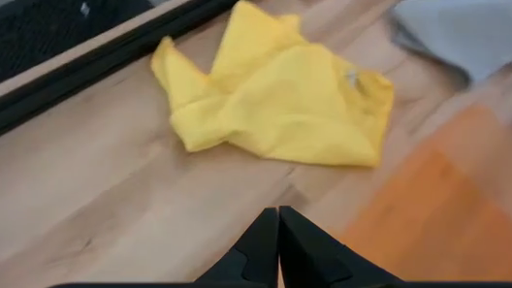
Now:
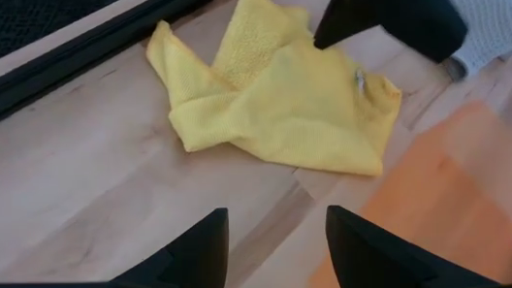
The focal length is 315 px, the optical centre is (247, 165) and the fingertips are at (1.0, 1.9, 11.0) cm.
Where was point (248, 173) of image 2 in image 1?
[246, 170]
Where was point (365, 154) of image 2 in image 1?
[360, 147]
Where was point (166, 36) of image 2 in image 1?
[167, 49]
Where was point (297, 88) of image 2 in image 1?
[290, 89]
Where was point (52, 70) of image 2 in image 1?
[66, 80]
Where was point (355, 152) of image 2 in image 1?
[350, 146]
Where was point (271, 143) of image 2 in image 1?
[266, 140]
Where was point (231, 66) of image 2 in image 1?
[226, 72]
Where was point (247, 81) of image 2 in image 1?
[241, 84]
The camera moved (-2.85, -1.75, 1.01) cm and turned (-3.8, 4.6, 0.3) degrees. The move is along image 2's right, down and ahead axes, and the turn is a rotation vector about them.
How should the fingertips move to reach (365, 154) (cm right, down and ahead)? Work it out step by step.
Match in image 1: (360, 147)
Lens distortion: small
Without the rotation = (360, 147) rotated by (3.8, -4.6, -0.3) degrees = (333, 126)
Shift in x = 333 - 365 = -32 px
Pixels from centre = 333 - 247 = 86 px
Depth = (focal length * move right - pixels from centre * move ahead) / shift = (315 * (-2.85) - 86 * 1.01) / (-32) = (-897.75 - 86.86) / (-32) = -984.61 / (-32) = 30.8 cm
Right of the camera = (x - centre x) * depth / focal length = (365 - 247) * 30.8 / 315 = 11.5 cm
Down from the camera = (y - centre y) * depth / focal length = (154 - 165) * 30.8 / 315 = -1.1 cm
Offset = (right, down, depth) - fingertips = (11.5, -1.1, 30.8) - (1.0, 1.9, 11.0) = (10.5, -3.0, 19.8) cm
Between the fingers? no
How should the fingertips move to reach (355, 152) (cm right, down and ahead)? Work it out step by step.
Match in image 1: (350, 146)
Lens distortion: small
Without the rotation = (350, 146) rotated by (3.8, -4.6, -0.3) degrees = (323, 125)
Shift in x = 323 - 355 = -32 px
Pixels from centre = 323 - 247 = 76 px
Depth = (focal length * move right - pixels from centre * move ahead) / shift = (315 * (-2.85) - 76 * 1.01) / (-32) = (-897.75 - 76.76) / (-32) = -974.51 / (-32) = 30.5 cm
Right of the camera = (x - centre x) * depth / focal length = (355 - 247) * 30.5 / 315 = 10.5 cm
Down from the camera = (y - centre y) * depth / focal length = (152 - 165) * 30.5 / 315 = -1.3 cm
Offset = (right, down, depth) - fingertips = (10.5, -1.3, 30.5) - (1.0, 1.9, 11.0) = (9.5, -3.2, 19.5) cm
Between the fingers? no
